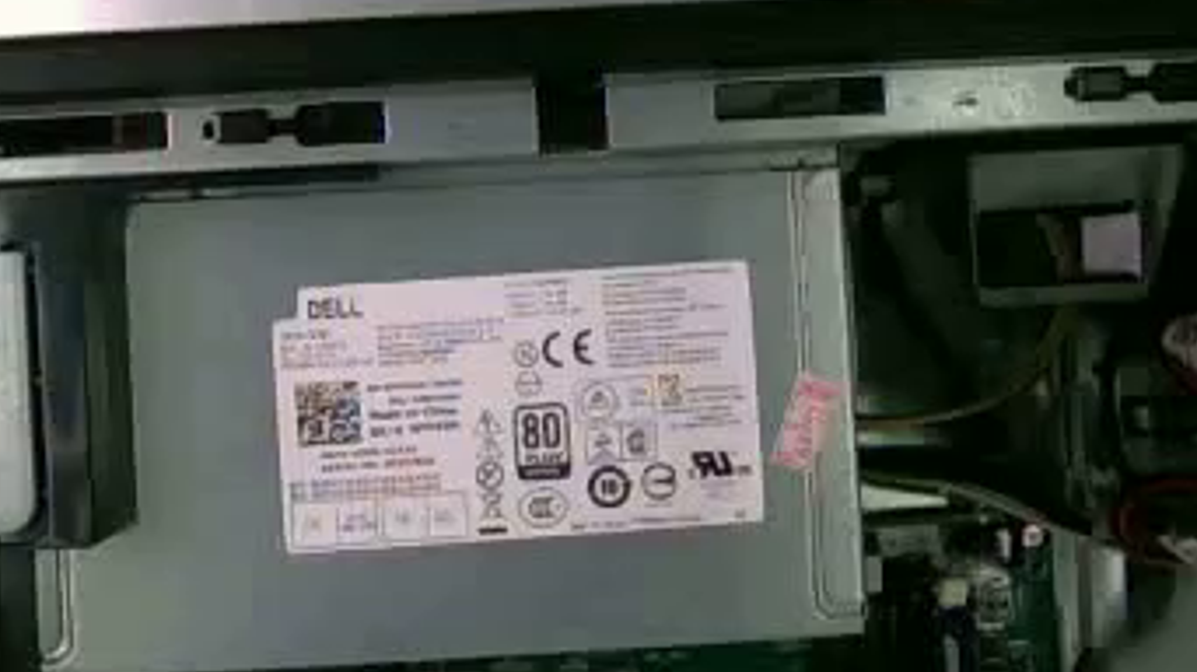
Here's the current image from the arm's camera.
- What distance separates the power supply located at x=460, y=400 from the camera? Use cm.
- around 22 cm
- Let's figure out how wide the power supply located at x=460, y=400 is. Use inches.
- around 4 in
